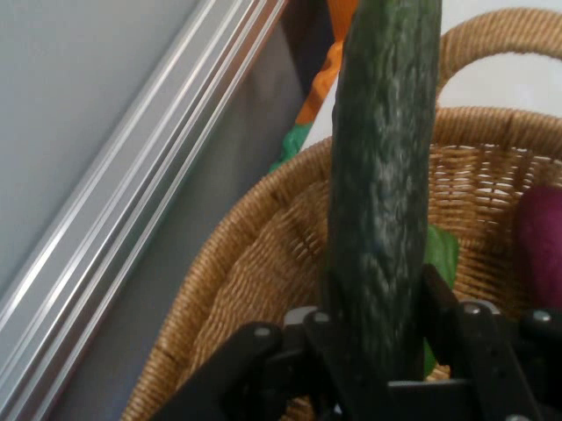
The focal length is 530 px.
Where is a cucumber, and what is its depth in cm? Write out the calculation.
Pixel: (383, 117)
Edge pixels: (330, 185), (428, 190)
Span in the image = sqrt((428 - 330)**2 + (190 - 185)**2) = 98 px
Actual span ~ 3.0 cm
Depth = focal length * actual span / span in the image = 530 * 3.0 / 98 = 16.2 cm
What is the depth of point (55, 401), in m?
0.46
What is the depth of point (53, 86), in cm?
47.1
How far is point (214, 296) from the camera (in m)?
0.27
